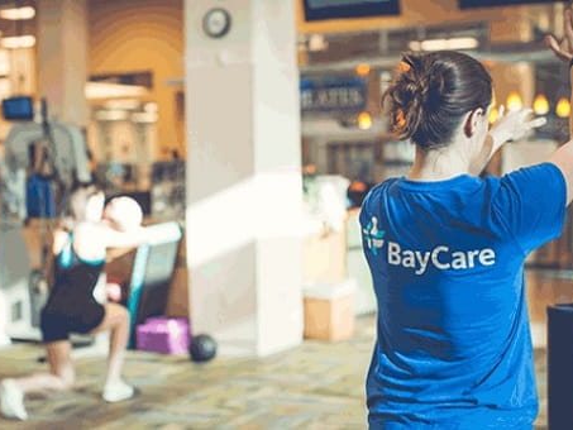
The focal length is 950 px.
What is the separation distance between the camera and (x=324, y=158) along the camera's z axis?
48.4 feet

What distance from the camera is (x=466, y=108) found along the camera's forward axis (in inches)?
62.2

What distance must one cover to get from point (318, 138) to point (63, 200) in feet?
25.4

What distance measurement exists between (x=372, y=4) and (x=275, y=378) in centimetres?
242

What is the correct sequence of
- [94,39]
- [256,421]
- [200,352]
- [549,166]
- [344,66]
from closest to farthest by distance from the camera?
[549,166]
[256,421]
[200,352]
[344,66]
[94,39]

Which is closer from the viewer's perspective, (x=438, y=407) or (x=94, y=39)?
(x=438, y=407)

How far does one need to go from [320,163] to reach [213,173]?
8118 mm

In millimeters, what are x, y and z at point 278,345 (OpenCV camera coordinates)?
(-55, 943, 6851)

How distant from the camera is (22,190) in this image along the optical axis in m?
7.52

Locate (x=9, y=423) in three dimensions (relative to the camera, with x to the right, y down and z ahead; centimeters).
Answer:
(-147, 110, 504)

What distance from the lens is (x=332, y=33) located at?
12510mm

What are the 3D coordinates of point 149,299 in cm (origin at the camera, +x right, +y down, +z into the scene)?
(-102, 63, 710)

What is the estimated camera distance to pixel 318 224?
25.8 ft

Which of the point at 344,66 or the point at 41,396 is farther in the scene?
the point at 344,66

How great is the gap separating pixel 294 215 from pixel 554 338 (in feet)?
11.3

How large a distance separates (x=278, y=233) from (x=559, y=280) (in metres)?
5.44

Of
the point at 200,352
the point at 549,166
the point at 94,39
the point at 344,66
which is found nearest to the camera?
the point at 549,166

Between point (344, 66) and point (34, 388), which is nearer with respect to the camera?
point (34, 388)

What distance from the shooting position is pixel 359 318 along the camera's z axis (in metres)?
8.28

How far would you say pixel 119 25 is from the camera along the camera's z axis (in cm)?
1380

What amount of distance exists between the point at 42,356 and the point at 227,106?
7.34ft

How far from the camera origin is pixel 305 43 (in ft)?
42.6

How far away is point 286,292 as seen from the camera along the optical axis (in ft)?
22.8
